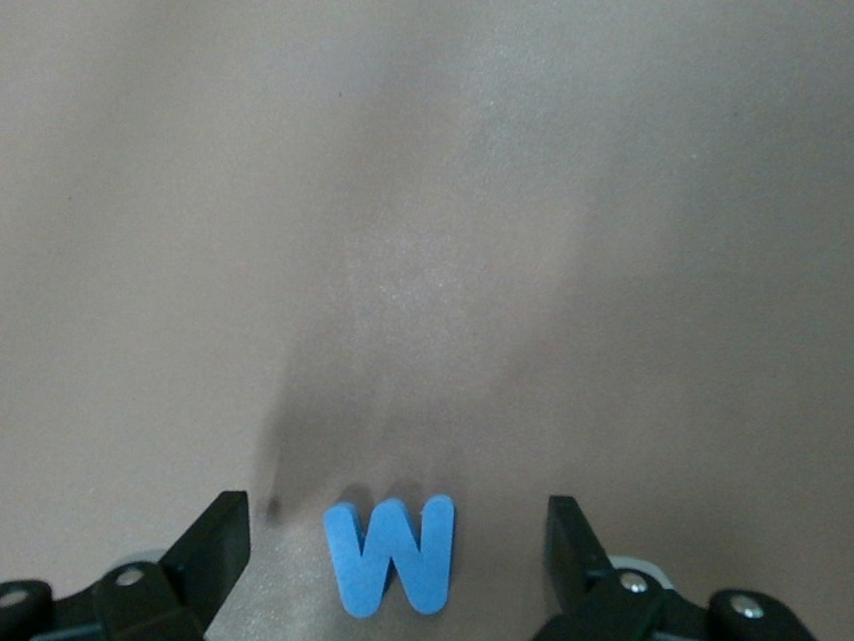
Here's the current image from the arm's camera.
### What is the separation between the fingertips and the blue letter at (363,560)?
around 21 millimeters

